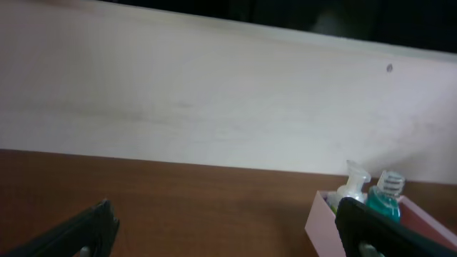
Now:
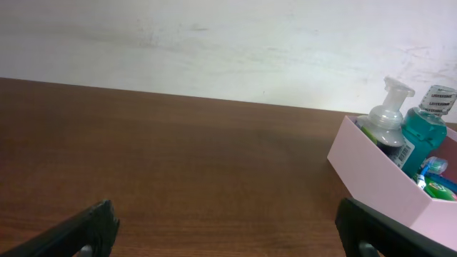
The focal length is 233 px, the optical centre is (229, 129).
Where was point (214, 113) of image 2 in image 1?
[200, 181]
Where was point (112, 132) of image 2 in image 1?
hidden
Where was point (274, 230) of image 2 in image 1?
out of view
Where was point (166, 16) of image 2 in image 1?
[157, 95]
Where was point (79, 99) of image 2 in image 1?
[71, 170]
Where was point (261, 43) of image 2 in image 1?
[243, 116]
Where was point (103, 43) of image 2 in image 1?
[98, 117]
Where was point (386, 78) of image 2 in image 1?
[348, 161]
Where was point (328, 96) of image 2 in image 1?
[306, 160]
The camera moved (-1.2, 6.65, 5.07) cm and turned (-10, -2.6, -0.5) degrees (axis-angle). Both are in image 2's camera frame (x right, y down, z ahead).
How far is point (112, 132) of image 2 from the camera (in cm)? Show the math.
Match in image 1: hidden, so can't triangulate
Estimated depth ≈ 43.2 cm
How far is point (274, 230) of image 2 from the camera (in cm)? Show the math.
Match in image 1: out of view, so can't triangulate
Estimated depth ≈ 29.0 cm
